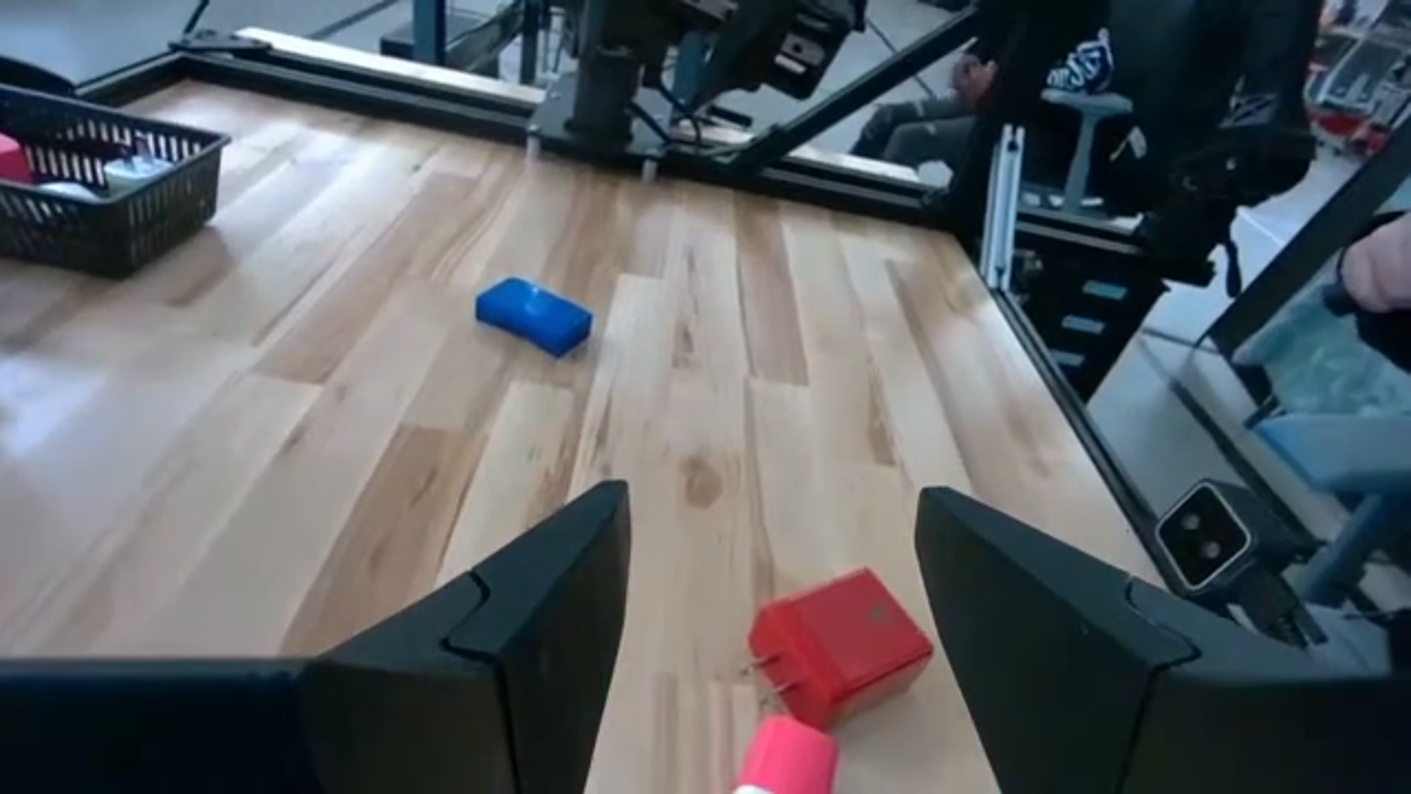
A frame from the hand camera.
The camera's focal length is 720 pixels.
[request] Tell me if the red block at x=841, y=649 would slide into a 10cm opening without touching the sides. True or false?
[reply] True
